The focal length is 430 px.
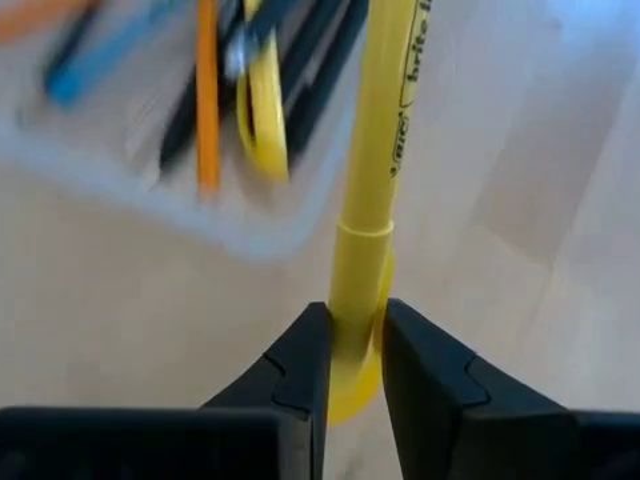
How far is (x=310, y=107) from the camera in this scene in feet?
0.569

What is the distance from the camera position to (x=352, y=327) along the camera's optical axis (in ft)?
0.335

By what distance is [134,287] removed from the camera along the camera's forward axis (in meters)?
0.147

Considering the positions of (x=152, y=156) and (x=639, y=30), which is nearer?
(x=152, y=156)

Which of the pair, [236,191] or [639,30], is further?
[639,30]

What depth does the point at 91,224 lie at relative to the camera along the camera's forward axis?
148 mm

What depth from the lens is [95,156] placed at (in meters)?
0.150

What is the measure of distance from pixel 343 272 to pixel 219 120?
0.099 meters

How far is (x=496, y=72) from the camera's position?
21.5cm

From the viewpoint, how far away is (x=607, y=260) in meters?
0.205

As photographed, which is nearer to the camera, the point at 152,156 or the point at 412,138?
the point at 152,156

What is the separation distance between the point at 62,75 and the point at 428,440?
0.172 metres

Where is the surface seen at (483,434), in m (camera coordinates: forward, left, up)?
(0.049, -0.018, -0.022)

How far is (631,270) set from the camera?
20.7 centimetres

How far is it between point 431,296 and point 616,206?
0.114 metres

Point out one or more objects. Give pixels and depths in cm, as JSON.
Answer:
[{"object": "yellow pen", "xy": [379, 174], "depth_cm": 8.9}]

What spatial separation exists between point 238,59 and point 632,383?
0.692 feet

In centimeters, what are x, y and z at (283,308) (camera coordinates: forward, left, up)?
(16.0, 1.4, -2.5)
